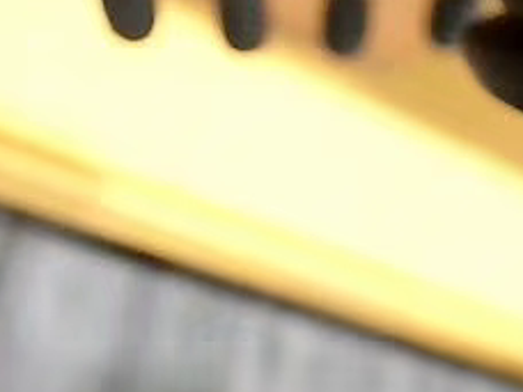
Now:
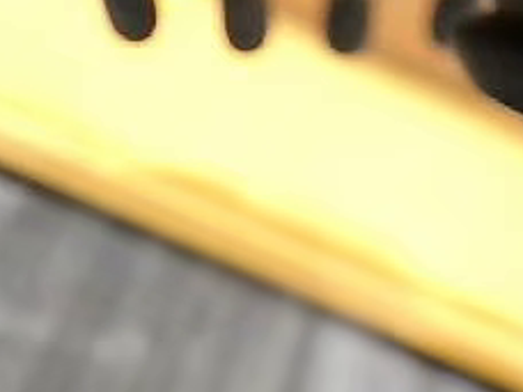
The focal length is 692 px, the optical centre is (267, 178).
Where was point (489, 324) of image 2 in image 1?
[157, 202]
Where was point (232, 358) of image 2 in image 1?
out of view
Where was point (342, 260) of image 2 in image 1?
out of view
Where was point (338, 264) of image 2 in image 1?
out of view
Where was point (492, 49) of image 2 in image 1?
on the gripper
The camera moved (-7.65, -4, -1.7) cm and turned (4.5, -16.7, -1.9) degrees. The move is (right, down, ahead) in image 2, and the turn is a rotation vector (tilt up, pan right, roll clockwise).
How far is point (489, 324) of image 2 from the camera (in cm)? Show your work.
In image 1: (157, 202)
Lens distortion: small
With the camera's turn undone = (157, 202) rotated by (-4.5, 16.7, 1.9) degrees = (359, 257)
Disparity in x = 359 − 489 = -130 px
Pixels from centre = 359 − 267 = 92 px
Depth = (focal length × move right − pixels from centre × move ahead) ÷ disparity = (692 × (-7.65) − 92 × (-1.7)) ÷ (-130) = (-5293.8 − (-156.4)) ÷ (-130) = -5137.4 ÷ (-130) = 39.5 cm
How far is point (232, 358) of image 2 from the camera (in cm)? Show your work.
In image 1: out of view, so can't triangulate
Depth by eye ≈ 54.3 cm
